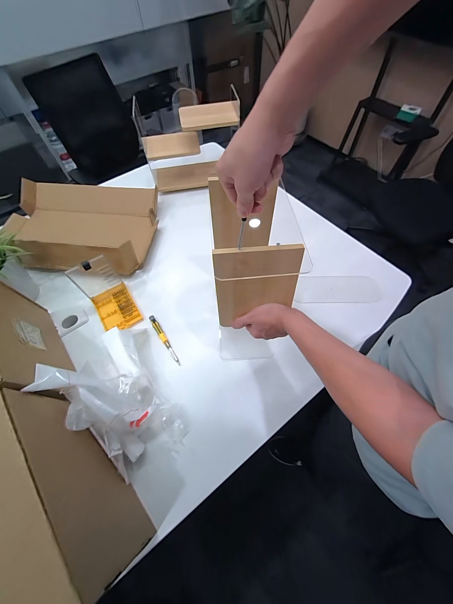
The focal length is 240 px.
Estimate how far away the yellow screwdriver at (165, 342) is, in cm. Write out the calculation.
Opposite edges: (150, 315), (179, 365)
Physical size across the view ≈ 16.9 cm
Size in pixels = √((179 - 150)² + (365 - 315)²) = 58 px
Depth = focal length × physical size / size in pixels = 240 × 16.9 / 58 = 69.9 cm
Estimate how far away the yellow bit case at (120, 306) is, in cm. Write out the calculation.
Opposite edges: (106, 290), (127, 329)
Physical size across the view ≈ 13.8 cm
Size in pixels = √((127 - 106)² + (329 - 290)²) = 44 px
Depth = focal length × physical size / size in pixels = 240 × 13.8 / 44 = 75.3 cm
